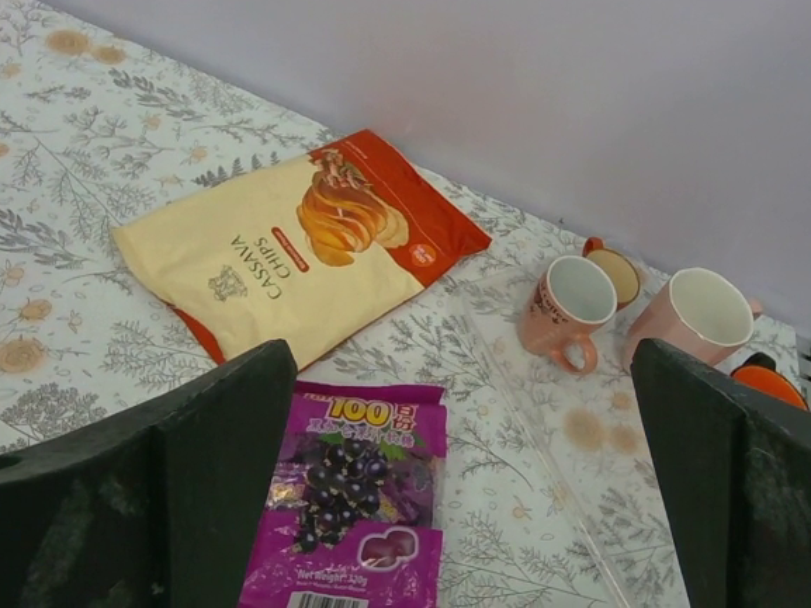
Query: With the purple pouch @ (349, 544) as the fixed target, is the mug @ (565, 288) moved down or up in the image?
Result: down
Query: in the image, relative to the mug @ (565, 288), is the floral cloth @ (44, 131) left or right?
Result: left
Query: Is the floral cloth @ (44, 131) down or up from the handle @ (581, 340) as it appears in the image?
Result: up
